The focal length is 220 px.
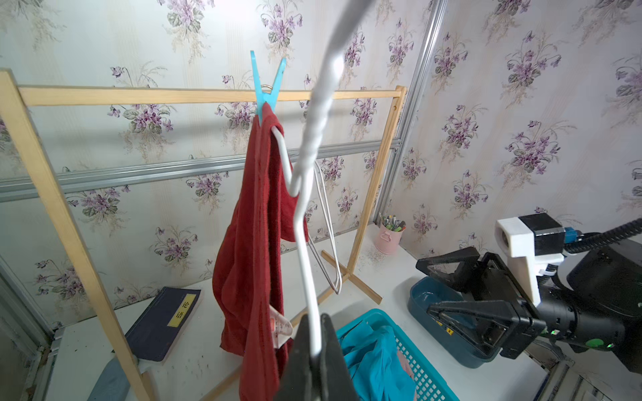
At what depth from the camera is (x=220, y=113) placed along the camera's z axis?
58.7 centimetres

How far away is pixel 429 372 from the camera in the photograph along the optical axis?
0.501 meters

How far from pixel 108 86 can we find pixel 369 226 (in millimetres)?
999

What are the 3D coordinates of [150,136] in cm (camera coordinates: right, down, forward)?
(-39.0, -13.5, 52.8)

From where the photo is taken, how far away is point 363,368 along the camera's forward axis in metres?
0.429

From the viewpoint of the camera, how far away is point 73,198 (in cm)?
50.1

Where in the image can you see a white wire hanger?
[302,250]

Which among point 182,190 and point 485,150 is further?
point 485,150

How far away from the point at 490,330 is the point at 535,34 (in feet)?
2.498

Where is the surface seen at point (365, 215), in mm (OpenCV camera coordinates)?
(148, 50, 692)

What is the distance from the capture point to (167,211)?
62.2cm

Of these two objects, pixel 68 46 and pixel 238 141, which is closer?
pixel 68 46

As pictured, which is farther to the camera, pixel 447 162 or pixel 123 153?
pixel 447 162

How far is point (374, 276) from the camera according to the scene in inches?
33.33

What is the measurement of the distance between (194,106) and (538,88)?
909 millimetres

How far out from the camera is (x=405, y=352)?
1.792ft

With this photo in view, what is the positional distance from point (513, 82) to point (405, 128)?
0.354 m

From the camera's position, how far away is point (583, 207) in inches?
22.88
